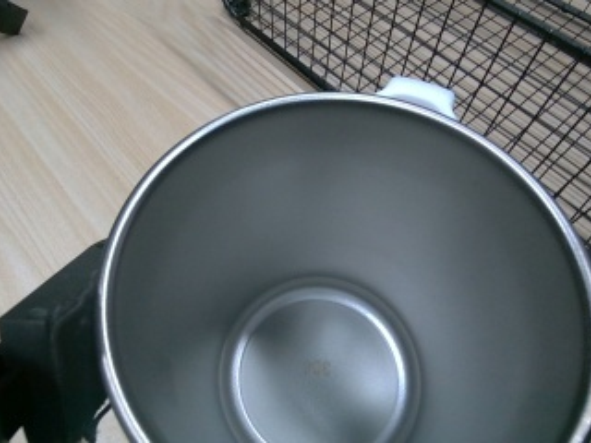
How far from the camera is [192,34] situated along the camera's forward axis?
0.967ft

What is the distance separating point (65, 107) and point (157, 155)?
0.251 feet

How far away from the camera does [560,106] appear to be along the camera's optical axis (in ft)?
0.87

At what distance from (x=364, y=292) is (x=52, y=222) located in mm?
187

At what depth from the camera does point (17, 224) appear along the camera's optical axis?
21.4cm

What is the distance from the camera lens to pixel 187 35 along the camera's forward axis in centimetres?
29.4

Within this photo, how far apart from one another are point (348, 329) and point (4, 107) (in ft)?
0.89

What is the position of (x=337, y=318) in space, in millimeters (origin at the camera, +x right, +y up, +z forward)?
(11, -25, 103)

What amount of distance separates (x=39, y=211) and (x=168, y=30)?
16.5 centimetres

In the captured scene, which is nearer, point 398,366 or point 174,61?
point 398,366

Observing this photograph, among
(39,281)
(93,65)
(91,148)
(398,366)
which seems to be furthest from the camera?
(93,65)

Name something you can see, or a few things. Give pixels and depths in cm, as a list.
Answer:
- steel cup (348,277): 10.2 cm

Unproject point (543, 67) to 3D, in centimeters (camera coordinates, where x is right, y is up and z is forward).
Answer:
(17.7, 11.0, 28.4)

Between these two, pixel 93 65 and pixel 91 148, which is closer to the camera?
pixel 91 148

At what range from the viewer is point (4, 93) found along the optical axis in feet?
0.86

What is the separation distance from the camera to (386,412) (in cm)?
9.5

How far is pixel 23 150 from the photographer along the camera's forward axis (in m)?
0.24

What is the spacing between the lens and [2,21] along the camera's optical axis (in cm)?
27.7
